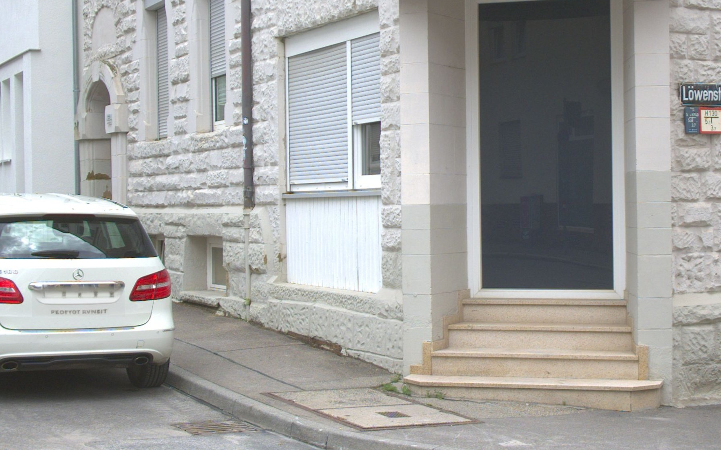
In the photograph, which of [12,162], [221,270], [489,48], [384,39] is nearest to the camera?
[489,48]

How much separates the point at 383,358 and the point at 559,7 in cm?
318

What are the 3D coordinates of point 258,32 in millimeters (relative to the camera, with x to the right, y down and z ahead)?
(-1051, -1964, 14154)

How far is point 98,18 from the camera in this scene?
20528mm

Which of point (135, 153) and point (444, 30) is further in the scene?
point (135, 153)

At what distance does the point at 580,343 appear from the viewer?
34.1 ft

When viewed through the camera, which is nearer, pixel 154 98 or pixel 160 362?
pixel 160 362

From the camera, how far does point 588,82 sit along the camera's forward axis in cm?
1077

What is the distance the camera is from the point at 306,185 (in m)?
13.5

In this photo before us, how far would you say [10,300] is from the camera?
10.1m

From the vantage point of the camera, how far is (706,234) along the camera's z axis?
34.2 feet

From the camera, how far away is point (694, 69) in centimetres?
1035

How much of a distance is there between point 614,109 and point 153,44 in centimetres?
890

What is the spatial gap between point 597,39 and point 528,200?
53.4 inches

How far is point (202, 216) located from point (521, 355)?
252 inches

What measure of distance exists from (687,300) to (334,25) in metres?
4.21

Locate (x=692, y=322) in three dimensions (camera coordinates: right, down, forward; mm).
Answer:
(2459, 717, 10238)

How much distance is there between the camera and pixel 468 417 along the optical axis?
377 inches

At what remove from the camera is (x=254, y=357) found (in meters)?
12.1

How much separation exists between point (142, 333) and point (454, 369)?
7.85 ft

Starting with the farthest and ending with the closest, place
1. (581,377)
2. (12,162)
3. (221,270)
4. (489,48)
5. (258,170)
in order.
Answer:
(12,162), (221,270), (258,170), (489,48), (581,377)

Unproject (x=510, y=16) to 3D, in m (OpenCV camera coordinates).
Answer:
(1.19, -1.64, 10.95)

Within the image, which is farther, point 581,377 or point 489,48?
point 489,48
